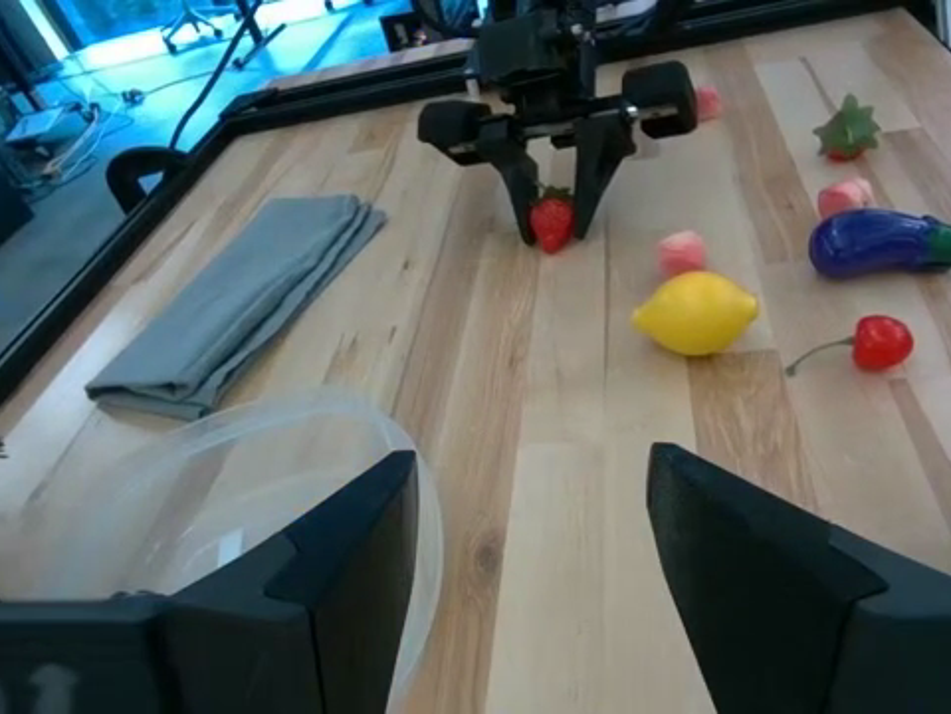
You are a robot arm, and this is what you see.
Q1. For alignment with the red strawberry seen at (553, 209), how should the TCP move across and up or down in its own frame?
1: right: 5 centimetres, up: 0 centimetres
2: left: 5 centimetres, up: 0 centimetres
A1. 1

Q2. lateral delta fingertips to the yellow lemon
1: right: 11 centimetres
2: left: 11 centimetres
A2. 1

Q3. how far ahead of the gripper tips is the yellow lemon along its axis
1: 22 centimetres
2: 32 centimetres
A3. 1

